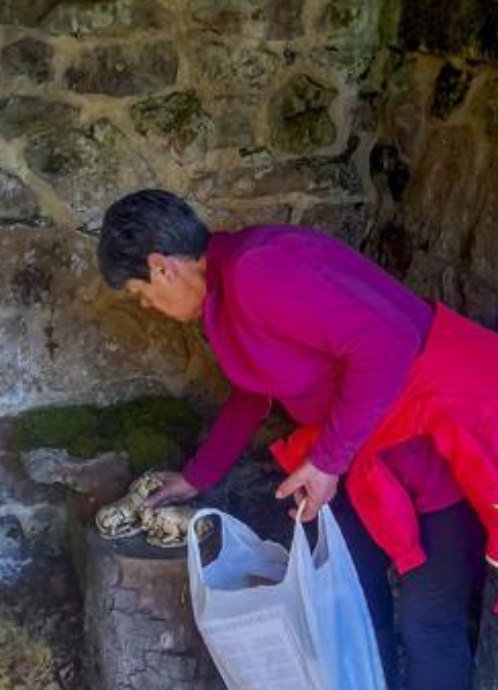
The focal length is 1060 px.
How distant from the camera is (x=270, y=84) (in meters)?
3.57

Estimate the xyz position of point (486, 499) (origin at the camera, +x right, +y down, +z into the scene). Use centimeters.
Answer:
(55, 36, 246)

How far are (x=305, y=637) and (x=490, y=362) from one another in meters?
0.83

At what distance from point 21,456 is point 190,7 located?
1.60m

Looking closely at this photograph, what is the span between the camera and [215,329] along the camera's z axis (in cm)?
259

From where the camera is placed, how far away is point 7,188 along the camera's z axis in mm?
3415

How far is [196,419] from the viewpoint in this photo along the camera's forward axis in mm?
3740

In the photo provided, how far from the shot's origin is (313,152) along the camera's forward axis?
3705mm

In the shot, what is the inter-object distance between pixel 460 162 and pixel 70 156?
1234 millimetres

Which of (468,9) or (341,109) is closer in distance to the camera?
(468,9)

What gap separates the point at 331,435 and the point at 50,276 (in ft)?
4.69

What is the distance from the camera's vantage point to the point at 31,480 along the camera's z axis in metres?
3.70

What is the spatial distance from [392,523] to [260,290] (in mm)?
668

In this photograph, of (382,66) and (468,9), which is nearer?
(468,9)

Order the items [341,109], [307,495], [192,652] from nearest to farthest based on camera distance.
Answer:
1. [307,495]
2. [192,652]
3. [341,109]

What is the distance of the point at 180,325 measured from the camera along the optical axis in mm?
3730

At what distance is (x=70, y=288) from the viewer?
3.58m

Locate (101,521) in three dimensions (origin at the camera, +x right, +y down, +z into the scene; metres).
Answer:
(-0.44, 0.53, 3.14)

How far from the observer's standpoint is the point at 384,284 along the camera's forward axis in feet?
8.40

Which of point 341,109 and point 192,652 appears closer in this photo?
point 192,652

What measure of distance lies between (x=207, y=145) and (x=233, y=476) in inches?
44.1

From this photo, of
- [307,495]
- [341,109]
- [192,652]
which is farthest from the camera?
[341,109]

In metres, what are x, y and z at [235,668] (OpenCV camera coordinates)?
(-0.04, 0.86, 2.79)
